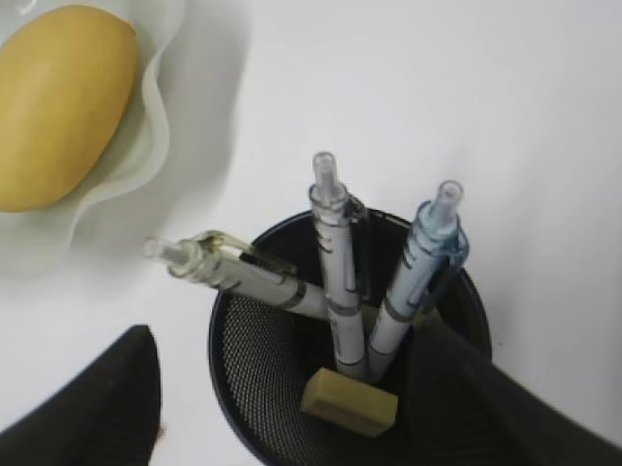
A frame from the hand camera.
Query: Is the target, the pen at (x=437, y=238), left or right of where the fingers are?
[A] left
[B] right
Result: B
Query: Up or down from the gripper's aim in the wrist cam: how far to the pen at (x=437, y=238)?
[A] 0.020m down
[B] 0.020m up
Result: B
